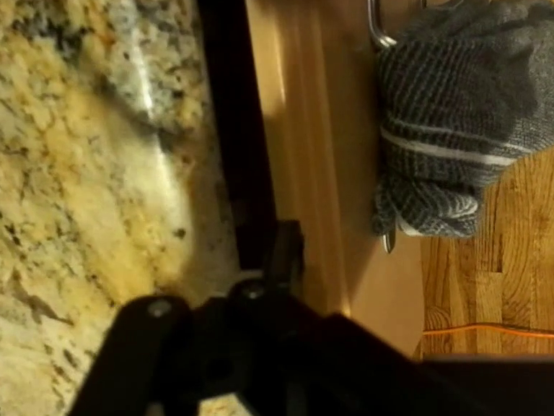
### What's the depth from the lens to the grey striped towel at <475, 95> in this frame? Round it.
9 in

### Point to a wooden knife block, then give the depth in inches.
I can't see the wooden knife block here.

